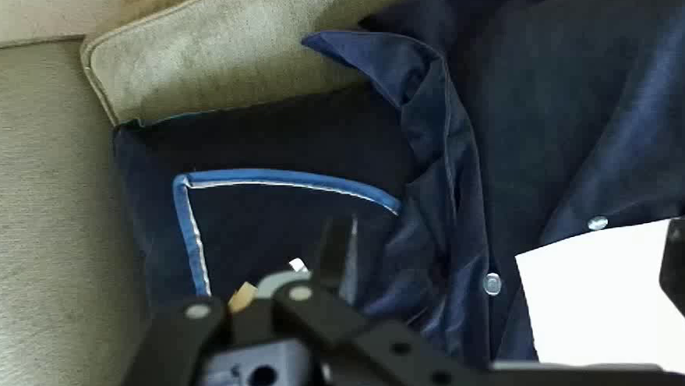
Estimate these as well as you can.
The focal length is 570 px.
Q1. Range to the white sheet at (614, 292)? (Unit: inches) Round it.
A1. 21 inches

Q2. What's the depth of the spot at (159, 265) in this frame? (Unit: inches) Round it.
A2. 27 inches

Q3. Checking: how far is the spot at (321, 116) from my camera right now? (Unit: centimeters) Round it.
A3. 67 centimeters

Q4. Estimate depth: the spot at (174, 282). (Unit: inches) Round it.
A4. 27 inches

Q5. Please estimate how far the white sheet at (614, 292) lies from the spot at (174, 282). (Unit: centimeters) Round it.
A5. 47 centimeters

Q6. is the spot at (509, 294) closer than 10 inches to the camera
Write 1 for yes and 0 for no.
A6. 0

